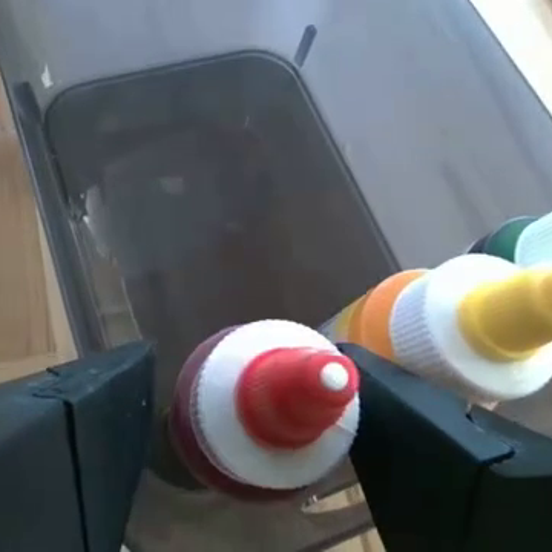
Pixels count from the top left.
Prompt: Relative to the gripper's current aim, how far over and up or down is the yellow cap @ (537, 307), in centimetres?
Response: Translate 4.4 cm to the right and 2.3 cm up.

Prompt: How much do I need to move up or down, in my own frame, to center the gripper on the grey bin @ (284, 146), in centimetres?
Response: 3.3 cm up in the wrist view.

Prompt: In this picture, the grey bin @ (284, 146) is left of the gripper or right?
Response: Right!

Prompt: How much more must the gripper move forward for its fingers to be level with the grey bin @ (284, 146), in centimetres?
Response: Roughly 12.6 cm ahead of the tips.

